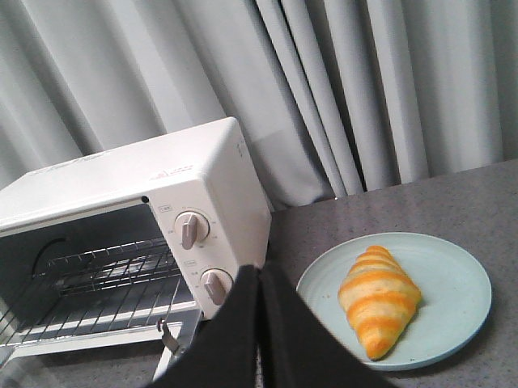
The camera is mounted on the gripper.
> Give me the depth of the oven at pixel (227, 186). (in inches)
17.4
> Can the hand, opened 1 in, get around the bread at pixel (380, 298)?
no
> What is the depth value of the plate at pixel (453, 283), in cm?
42.6
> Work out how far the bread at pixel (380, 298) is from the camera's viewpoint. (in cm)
39.0
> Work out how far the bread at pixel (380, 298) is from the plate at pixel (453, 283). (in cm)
9.6
